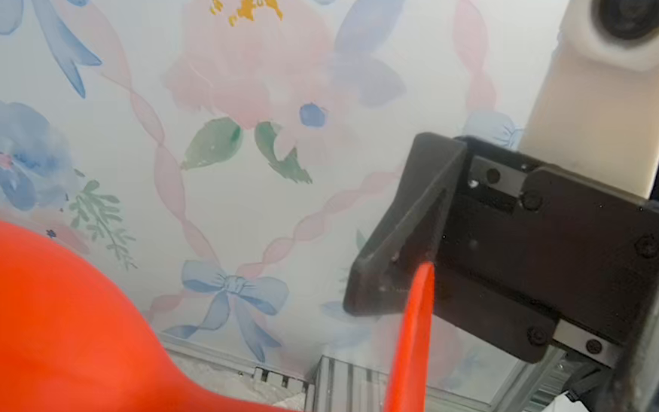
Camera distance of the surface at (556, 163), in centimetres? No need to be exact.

19

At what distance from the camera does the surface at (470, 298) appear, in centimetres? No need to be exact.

20

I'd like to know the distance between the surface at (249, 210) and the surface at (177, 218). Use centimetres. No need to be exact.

9

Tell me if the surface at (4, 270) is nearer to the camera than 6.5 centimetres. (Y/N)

N

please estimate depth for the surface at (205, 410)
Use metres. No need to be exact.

0.12

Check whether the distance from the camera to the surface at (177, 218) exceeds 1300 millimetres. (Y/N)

N

